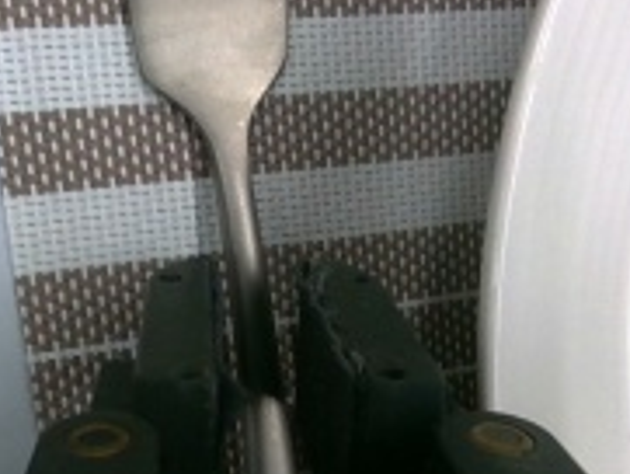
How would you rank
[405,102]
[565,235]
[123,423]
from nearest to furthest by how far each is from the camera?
[123,423] → [565,235] → [405,102]

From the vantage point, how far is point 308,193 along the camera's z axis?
11.7 cm

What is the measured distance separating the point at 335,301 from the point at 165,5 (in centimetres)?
4.9

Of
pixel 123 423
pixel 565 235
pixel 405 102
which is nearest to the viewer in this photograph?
pixel 123 423

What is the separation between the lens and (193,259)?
0.11m

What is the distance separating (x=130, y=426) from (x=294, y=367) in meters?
0.04

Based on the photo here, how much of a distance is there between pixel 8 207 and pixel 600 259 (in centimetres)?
7.8

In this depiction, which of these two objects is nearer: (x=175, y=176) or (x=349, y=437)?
(x=349, y=437)

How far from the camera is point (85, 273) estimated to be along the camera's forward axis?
10.5 cm

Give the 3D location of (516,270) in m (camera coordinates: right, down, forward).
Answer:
(0.023, 0.004, 0.091)

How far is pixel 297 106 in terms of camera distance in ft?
0.38

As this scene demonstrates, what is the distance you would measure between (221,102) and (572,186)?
0.154ft

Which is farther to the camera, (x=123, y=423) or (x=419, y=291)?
(x=419, y=291)

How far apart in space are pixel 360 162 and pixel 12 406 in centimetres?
6.4

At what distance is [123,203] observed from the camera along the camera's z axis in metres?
0.11

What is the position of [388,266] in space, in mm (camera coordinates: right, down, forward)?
(11, 5, 123)

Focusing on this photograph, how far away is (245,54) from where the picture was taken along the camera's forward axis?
0.357 feet

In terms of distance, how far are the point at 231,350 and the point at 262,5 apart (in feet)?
0.16

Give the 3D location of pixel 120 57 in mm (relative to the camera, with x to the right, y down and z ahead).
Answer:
(-28, -25, 105)

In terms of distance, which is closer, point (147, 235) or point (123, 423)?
point (123, 423)

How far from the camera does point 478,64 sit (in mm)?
128

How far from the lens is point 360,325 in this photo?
0.271 feet

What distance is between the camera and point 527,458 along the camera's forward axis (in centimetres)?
6.8
